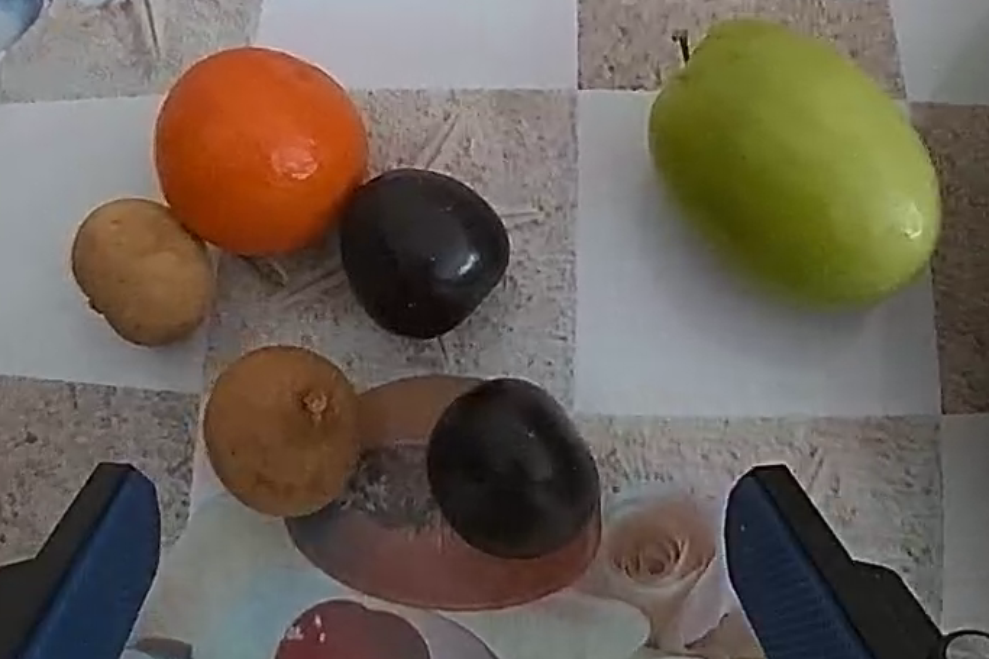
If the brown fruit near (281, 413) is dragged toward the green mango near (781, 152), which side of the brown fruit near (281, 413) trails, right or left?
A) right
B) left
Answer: B)
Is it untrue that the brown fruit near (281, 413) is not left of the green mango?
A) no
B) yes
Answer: B)
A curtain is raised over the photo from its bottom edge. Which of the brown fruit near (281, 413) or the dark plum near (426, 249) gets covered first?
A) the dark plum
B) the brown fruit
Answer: B)
